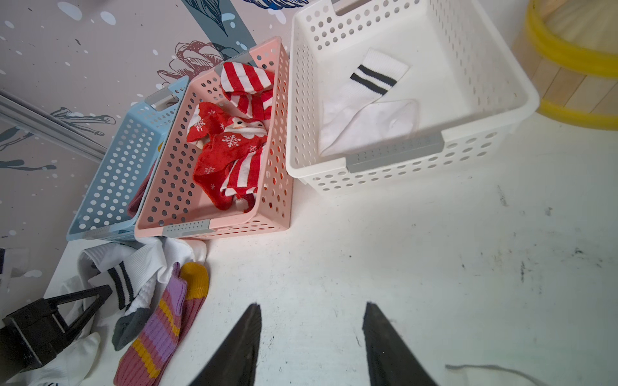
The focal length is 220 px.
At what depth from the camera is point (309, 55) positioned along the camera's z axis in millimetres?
373

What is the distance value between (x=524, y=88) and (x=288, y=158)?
0.198 meters

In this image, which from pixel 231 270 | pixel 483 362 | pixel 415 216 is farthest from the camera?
pixel 231 270

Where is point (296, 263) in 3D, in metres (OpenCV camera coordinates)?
(-0.017, 0.085, 0.272)

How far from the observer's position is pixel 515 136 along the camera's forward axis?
226mm

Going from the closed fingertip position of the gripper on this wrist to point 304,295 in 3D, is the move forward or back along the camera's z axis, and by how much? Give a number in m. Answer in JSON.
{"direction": "forward", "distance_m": 0.157}

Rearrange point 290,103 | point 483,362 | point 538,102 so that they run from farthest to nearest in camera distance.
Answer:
1. point 290,103
2. point 483,362
3. point 538,102

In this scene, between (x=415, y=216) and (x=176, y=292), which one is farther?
(x=176, y=292)

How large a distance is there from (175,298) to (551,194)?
43.5 centimetres

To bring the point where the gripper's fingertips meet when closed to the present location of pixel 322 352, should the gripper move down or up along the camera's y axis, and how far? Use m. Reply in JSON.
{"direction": "down", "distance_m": 0.104}

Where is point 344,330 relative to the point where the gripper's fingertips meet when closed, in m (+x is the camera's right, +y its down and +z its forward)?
(0.035, 0.083, 0.126)

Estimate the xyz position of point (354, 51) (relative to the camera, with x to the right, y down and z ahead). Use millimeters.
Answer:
(77, -224, 374)

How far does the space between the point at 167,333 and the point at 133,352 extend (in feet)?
0.196

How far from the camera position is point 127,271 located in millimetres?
372

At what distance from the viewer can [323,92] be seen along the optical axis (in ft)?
1.207

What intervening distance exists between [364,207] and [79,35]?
66.2 centimetres

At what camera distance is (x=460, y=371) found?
0.175 meters

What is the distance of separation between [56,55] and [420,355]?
83.2cm

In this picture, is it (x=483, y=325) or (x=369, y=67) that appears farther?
(x=369, y=67)

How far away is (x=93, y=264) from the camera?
392 mm

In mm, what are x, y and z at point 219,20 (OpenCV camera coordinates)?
(-185, -325, 441)

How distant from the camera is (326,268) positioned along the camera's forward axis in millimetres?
254

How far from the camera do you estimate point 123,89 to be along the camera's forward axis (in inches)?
21.73

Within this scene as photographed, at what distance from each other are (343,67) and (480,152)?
252 mm

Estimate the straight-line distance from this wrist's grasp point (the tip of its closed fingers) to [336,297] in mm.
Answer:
156

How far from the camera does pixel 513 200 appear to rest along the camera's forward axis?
20.6 cm

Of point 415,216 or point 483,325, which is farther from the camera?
point 415,216
